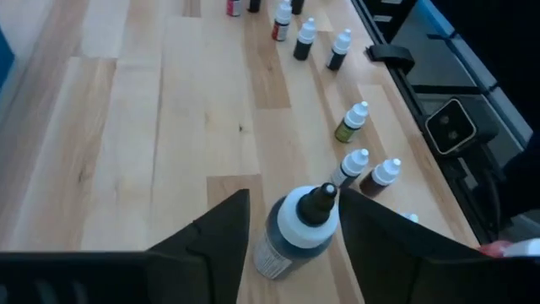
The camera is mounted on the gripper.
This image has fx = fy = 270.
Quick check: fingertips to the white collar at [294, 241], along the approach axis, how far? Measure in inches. 0.3 inches
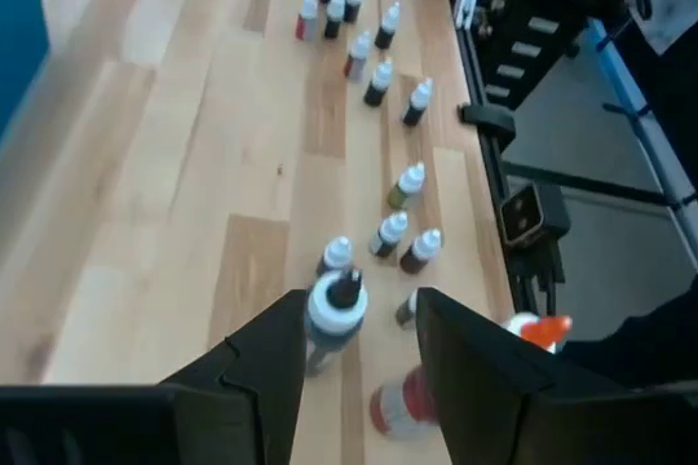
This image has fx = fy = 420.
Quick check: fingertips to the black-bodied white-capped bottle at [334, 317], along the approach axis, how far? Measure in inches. 2.9 inches
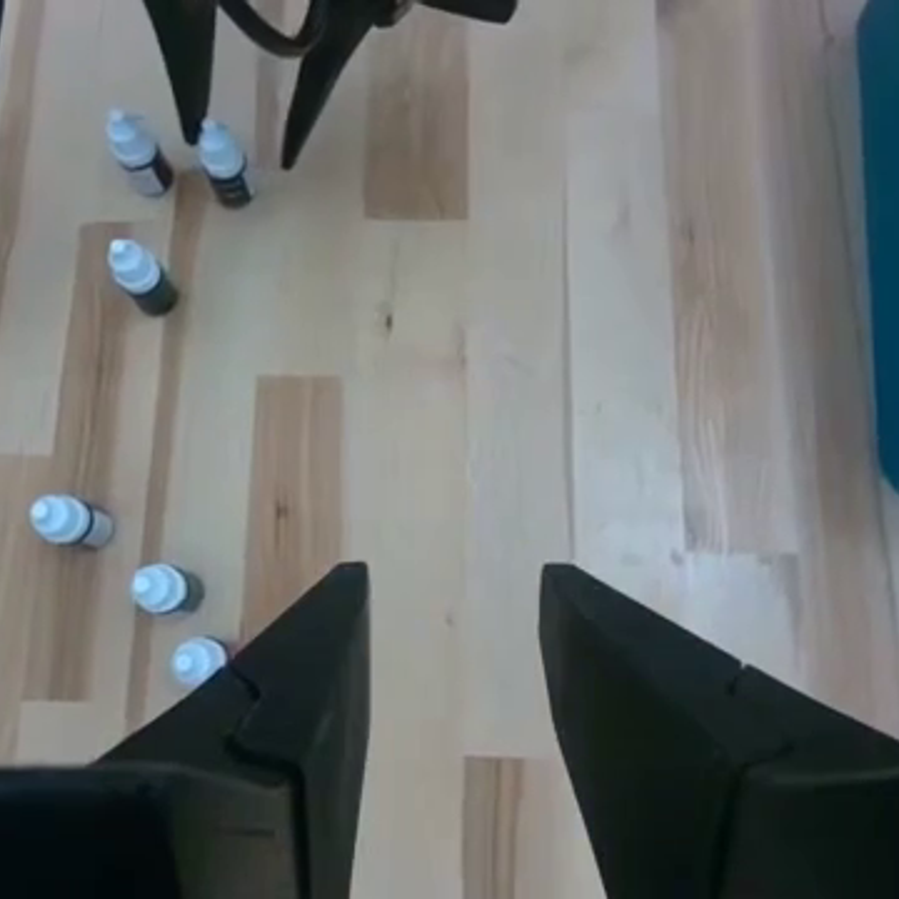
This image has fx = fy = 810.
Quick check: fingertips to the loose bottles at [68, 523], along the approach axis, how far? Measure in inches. 7.1 inches
